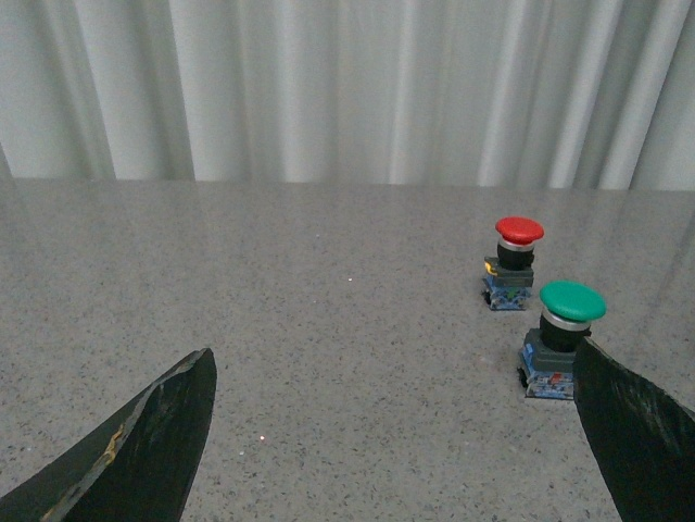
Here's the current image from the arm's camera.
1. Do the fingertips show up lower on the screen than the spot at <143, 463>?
No.
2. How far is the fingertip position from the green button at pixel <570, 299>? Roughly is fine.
About 20 centimetres from the green button at pixel <570, 299>.
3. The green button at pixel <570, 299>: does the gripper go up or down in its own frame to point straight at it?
For pointing at the green button at pixel <570, 299>, the required vertical shift in gripper coordinates is down.
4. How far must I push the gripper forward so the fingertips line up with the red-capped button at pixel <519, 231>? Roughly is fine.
Approximately 24 centimetres.
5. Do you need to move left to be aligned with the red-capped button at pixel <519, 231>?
no
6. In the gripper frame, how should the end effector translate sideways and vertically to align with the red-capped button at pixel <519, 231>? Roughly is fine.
The in-plane displacement from the gripper axis to the red-capped button at pixel <519, 231> amounts to 13 centimetres to the right and 8 centimetres down.
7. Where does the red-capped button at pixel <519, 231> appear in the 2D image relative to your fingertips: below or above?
The red-capped button at pixel <519, 231> appears above the fingertips in the 2D image.
